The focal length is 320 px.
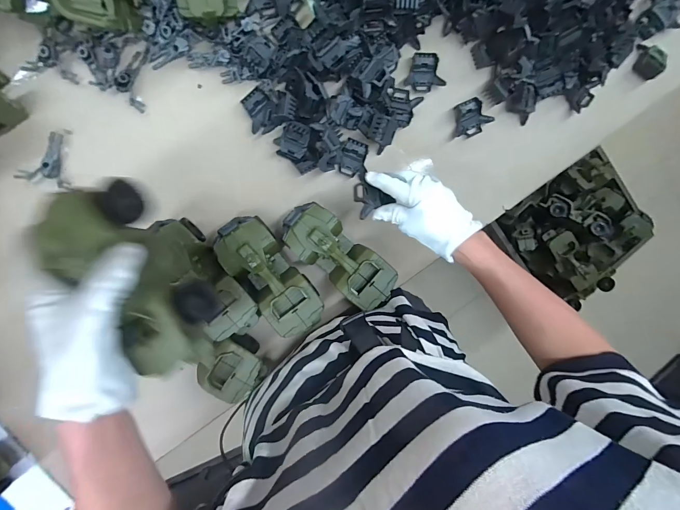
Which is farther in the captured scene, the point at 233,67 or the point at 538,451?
the point at 233,67

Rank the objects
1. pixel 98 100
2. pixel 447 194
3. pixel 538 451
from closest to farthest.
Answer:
pixel 538 451 < pixel 447 194 < pixel 98 100

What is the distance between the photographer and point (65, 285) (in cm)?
27.1

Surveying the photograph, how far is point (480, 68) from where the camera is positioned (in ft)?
1.774

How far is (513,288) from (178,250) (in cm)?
42.1

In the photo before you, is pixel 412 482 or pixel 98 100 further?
pixel 98 100

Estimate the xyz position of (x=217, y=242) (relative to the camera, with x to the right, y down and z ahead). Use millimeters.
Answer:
(-169, -17, 447)

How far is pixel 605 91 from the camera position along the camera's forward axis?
1.912ft

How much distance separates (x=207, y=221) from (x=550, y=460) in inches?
19.30

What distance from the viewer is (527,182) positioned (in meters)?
0.555

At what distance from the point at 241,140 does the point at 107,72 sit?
196 millimetres

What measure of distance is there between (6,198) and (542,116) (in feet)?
2.751

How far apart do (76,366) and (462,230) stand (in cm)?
39.5

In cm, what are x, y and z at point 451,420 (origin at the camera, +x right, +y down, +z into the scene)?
(7.2, 10.7, 20.9)

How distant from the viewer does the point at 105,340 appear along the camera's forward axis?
0.263 meters

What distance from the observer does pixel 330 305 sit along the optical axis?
51.8cm

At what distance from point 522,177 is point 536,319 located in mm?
294

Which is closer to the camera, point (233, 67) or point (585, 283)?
point (233, 67)

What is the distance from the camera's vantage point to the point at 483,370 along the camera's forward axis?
4.157ft

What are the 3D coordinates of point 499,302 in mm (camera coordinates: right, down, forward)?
(190, 57, 388)

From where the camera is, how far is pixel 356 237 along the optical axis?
55.6 cm

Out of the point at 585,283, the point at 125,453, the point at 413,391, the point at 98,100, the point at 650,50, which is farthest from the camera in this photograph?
the point at 585,283

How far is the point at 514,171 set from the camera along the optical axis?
1.818 ft
